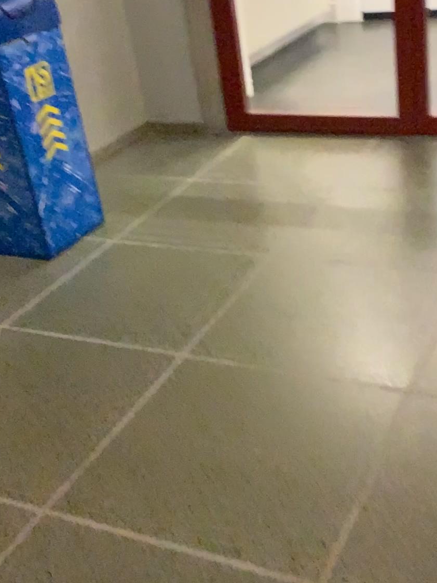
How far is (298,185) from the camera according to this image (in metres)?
3.75

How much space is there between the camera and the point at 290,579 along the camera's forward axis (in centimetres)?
177

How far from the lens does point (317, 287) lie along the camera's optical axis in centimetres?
286

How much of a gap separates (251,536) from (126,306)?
1196 mm

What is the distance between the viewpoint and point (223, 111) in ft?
14.3

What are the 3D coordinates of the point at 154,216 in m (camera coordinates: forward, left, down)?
(3.61, 0.28, -0.32)

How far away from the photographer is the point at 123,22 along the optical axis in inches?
174

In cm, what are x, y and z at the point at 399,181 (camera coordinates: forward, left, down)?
(364, -81, -49)

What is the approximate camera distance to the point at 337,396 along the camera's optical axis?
90.4 inches

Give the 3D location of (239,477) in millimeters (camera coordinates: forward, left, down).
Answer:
(2073, -54, 455)

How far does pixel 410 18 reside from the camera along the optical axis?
3659 mm

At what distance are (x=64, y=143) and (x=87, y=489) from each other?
1675mm

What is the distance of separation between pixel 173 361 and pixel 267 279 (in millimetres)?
563

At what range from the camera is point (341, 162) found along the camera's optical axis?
397cm

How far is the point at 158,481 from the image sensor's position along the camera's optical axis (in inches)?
82.9
